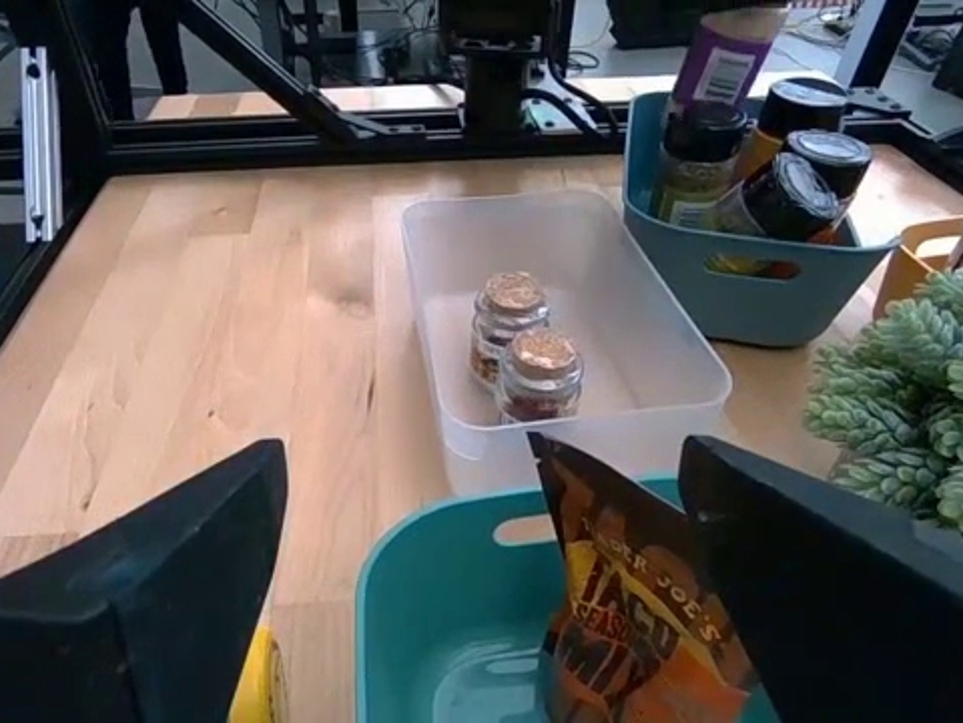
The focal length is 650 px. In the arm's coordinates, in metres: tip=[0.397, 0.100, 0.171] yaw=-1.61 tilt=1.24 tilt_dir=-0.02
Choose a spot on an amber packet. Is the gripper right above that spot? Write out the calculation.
Amber packet: pixel (643, 601)
Where the gripper would land: below the picture
Gap right in the picture: about 0.049 m
Gap up in the picture: about 0.023 m
Picture right, in the arm's axes = (cos(yaw), sin(yaw)) = (cos(-1.61), sin(-1.61)) = (-0.039, -0.999)
Picture up, in the arm's axes = (-sin(yaw), cos(yaw)) = (0.999, -0.039)
Move = gap right * picture right + gap up * picture up = 0.049 * (-0.039, -0.999) + 0.023 * (0.999, -0.039) = (0.021, -0.050) m
Target = tip + move = (0.397, 0.100) + (0.021, -0.050) = (0.418, 0.050) m
Distance to move = sqrt(0.021^2 + (-0.050)^2) = 0.054 m
Lined up (within 0.02 m)? 0.054 >= 0.02, so no
